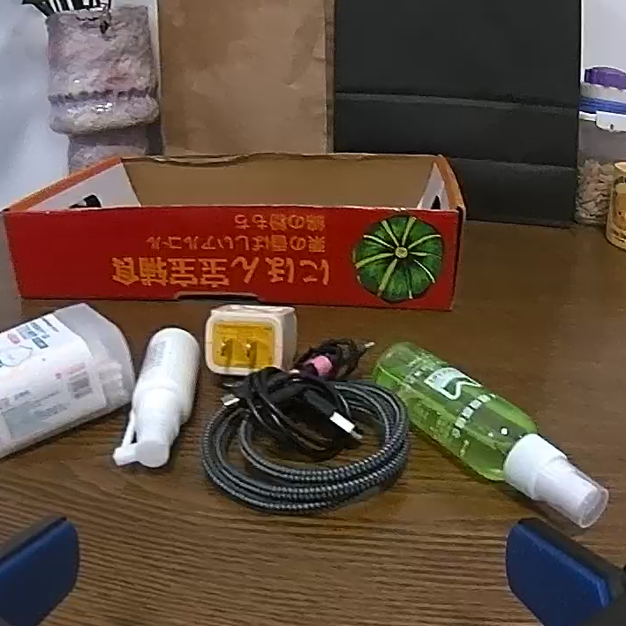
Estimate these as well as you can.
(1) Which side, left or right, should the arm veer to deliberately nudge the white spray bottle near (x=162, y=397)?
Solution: Left.
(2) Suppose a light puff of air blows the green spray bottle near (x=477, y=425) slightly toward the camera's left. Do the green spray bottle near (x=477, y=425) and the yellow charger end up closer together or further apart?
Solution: Closer together.
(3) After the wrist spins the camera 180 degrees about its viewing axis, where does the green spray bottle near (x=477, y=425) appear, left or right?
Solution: Left.
